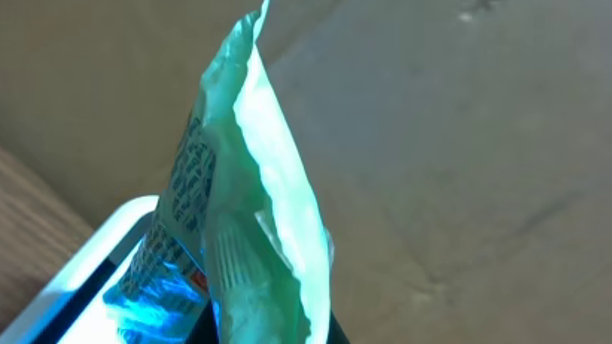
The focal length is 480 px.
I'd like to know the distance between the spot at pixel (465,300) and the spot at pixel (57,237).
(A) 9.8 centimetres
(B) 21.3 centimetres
B

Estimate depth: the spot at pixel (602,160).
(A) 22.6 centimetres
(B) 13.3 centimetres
A

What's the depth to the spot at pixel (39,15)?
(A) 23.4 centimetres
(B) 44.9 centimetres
A

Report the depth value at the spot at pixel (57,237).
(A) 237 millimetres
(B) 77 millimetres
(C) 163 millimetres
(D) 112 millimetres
A

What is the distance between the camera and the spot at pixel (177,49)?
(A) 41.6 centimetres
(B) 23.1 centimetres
B

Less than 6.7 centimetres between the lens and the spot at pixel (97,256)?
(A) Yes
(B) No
B

